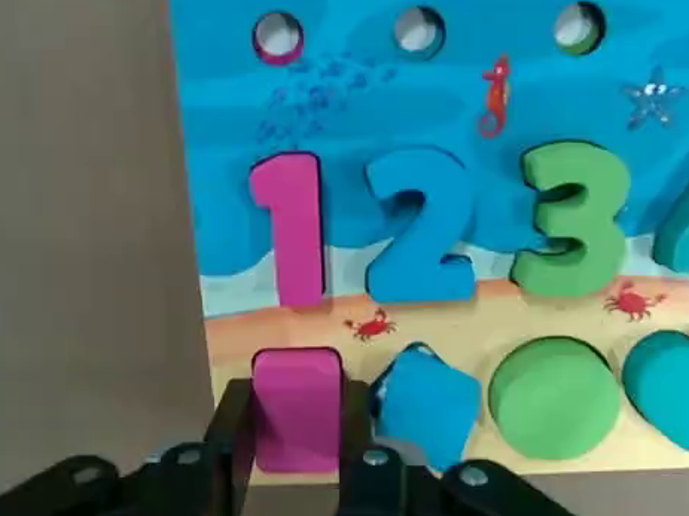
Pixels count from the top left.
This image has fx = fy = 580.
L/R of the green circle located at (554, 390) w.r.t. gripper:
right
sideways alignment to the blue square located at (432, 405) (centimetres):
3 right
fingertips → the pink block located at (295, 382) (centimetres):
2
